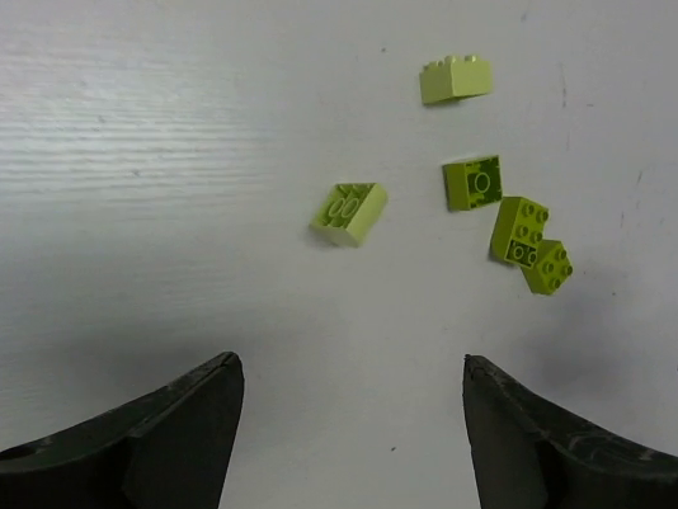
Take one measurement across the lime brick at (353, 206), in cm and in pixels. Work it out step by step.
Physical size ≈ 4.0 cm
Endpoints: (331, 240), (370, 183)
Apparent size = √((370 − 331)² + (240 − 183)²) = 69 px
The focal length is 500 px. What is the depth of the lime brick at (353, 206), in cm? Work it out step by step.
Distance from the camera = focal length × physical size ÷ apparent size = 500 × 4.0 ÷ 69 = 29.0 cm
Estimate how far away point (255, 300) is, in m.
0.29
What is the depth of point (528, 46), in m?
0.36
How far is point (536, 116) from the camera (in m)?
0.38
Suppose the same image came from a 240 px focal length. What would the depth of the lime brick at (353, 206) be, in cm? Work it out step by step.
Distance from the camera = focal length × physical size ÷ apparent size = 240 × 4.0 ÷ 69 = 13.9 cm
